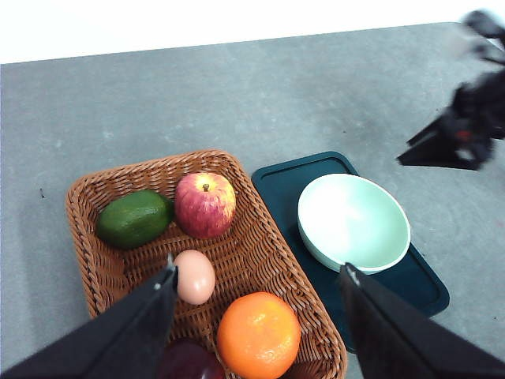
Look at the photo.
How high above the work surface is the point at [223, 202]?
Approximately 7.5 centimeters
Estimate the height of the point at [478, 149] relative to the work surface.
Approximately 16.7 centimeters
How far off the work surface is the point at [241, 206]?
Approximately 4.2 centimeters
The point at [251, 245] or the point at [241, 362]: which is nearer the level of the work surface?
The point at [251, 245]
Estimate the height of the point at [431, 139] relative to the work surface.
Approximately 14.4 centimeters
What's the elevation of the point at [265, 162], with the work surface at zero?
Approximately 0.0 centimeters
